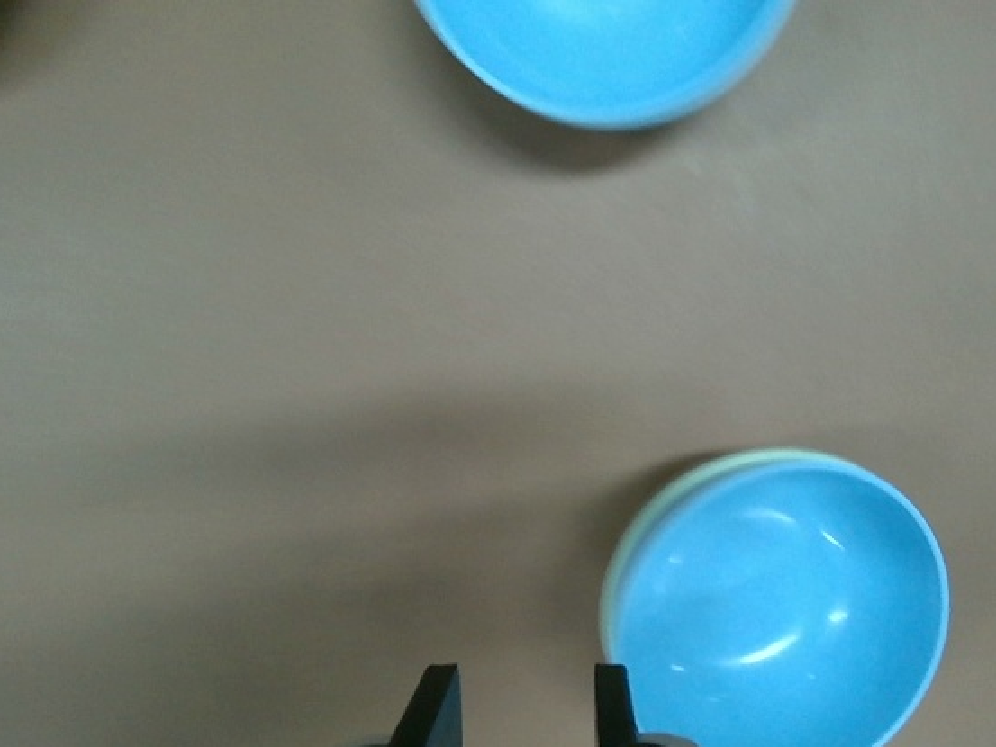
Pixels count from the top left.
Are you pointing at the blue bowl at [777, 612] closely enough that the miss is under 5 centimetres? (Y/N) N
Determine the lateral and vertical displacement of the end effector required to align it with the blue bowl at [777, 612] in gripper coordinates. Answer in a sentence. It's 10.3 centimetres to the right and 3.0 centimetres down in the gripper's frame.
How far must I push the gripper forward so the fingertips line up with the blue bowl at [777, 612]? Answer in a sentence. For the fingertips to be even with the blue bowl at [777, 612], the arm must advance 15.0 centimetres.
